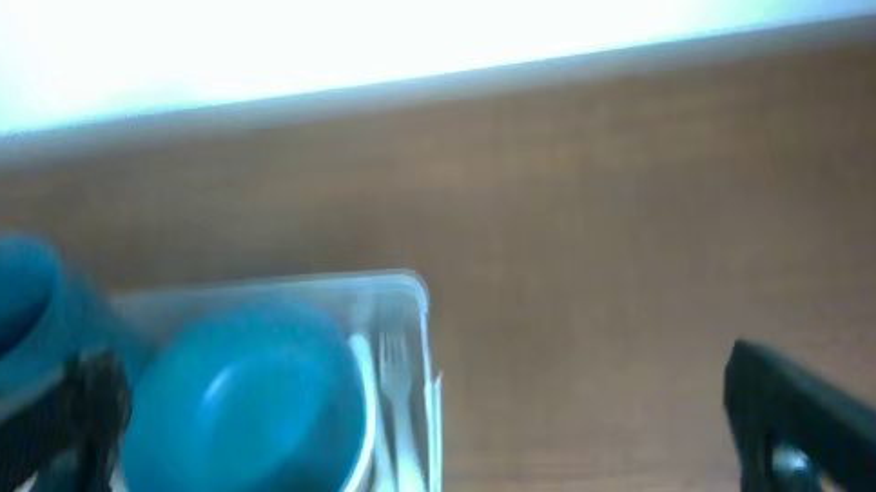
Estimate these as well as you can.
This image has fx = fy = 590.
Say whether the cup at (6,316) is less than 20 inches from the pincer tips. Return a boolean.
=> True
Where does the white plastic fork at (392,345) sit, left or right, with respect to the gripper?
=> left
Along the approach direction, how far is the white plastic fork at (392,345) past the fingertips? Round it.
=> 27 centimetres forward.
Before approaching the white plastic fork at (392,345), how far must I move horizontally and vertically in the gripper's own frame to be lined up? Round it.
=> 2 centimetres left; 24 centimetres down.
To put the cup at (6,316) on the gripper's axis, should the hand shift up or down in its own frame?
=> Down.
